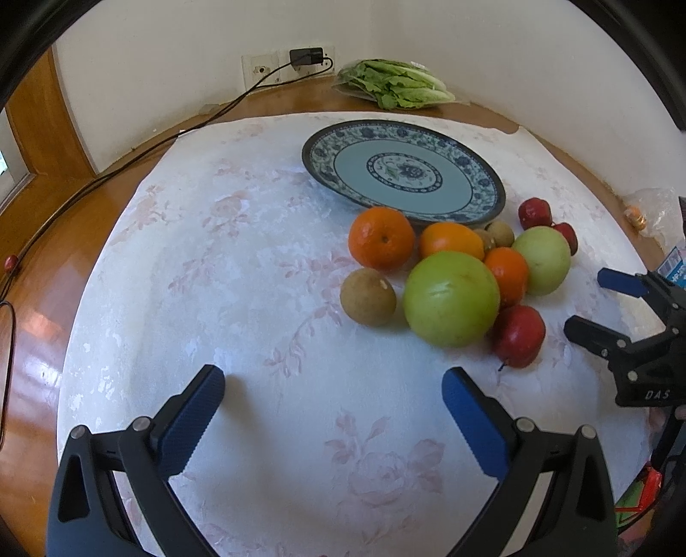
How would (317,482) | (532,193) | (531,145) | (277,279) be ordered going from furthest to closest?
1. (531,145)
2. (532,193)
3. (277,279)
4. (317,482)

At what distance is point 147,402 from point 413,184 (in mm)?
233

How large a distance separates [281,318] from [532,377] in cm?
14.4

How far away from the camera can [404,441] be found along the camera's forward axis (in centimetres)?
9.8

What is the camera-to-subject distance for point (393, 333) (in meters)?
0.127

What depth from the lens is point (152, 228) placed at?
17.0 cm

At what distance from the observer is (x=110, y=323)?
0.403 feet

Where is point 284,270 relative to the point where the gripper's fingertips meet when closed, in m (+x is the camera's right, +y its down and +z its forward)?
(-0.027, -0.048, 0.016)

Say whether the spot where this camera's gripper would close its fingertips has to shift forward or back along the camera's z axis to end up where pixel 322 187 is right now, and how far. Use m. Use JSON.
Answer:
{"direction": "forward", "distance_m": 0.060}

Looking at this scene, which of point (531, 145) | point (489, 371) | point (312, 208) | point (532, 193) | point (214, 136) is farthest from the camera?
point (531, 145)

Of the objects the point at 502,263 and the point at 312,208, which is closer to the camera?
the point at 502,263

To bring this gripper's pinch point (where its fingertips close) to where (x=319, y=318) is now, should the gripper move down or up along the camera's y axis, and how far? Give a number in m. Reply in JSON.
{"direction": "up", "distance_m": 0.022}

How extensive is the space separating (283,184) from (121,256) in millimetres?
142

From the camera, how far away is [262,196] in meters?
0.185

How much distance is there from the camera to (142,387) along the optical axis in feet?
0.342

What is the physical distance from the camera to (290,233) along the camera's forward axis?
163 millimetres

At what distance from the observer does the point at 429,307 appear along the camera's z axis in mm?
101

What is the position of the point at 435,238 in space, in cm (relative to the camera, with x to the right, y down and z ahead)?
(5.6, -2.9, 13.2)

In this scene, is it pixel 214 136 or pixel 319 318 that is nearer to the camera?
pixel 319 318

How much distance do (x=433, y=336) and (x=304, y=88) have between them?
0.543 m

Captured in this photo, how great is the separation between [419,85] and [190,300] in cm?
45.8

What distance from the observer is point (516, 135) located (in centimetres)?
32.8

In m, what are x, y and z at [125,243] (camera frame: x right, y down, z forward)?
(-0.166, -0.040, 0.161)

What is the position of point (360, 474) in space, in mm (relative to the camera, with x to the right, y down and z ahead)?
(12, 75, 90)

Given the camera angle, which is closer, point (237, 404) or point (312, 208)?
point (237, 404)

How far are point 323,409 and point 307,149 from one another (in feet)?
0.629

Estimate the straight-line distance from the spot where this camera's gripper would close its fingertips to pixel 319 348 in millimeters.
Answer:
14
